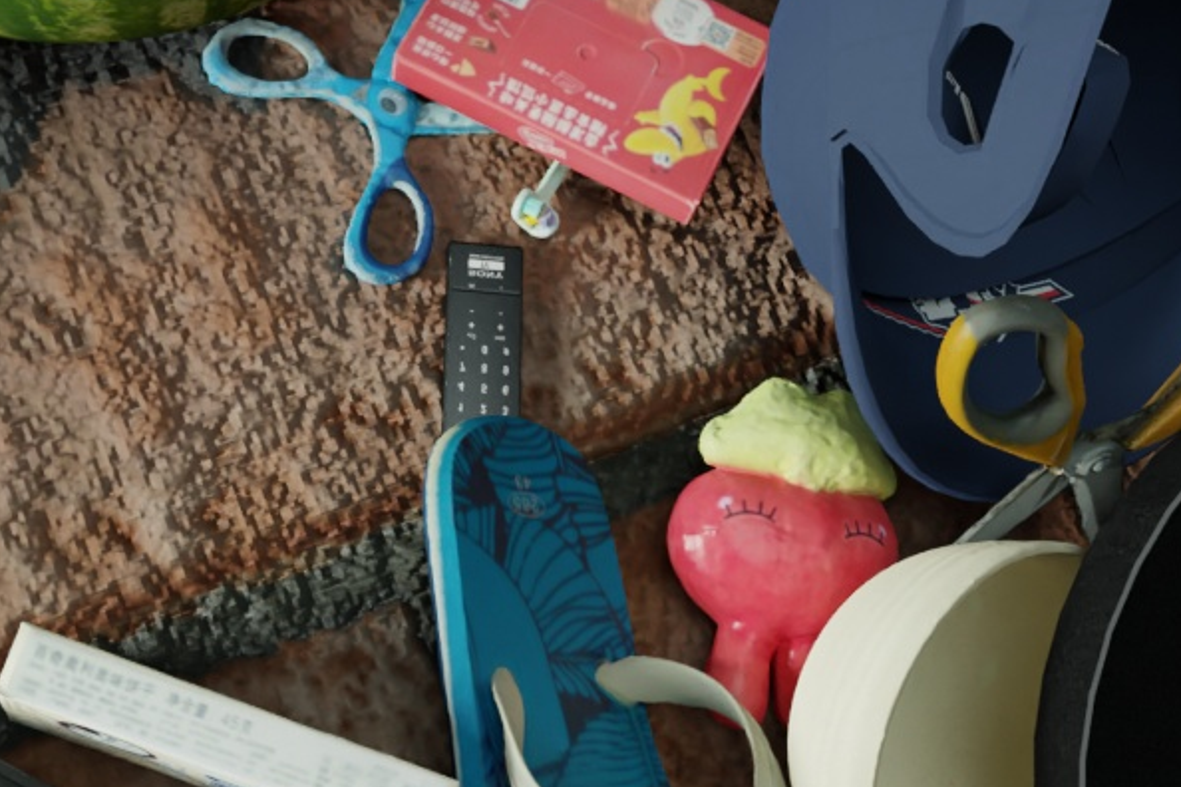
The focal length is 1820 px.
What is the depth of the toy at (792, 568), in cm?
68.6
